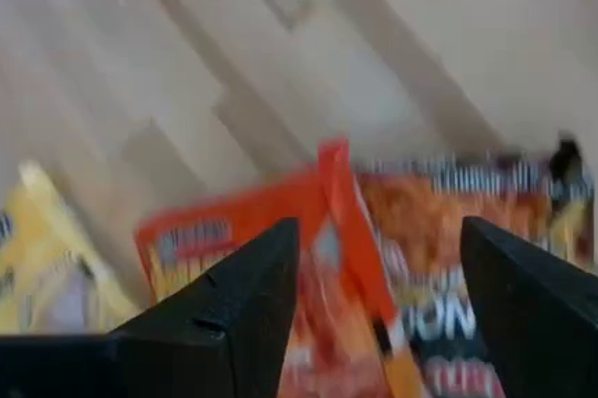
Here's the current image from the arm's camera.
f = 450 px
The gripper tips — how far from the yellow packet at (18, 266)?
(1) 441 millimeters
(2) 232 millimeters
(2)
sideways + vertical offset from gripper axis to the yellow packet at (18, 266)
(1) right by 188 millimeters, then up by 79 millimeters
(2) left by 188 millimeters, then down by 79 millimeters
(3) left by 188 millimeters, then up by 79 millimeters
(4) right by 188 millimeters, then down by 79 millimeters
(2)
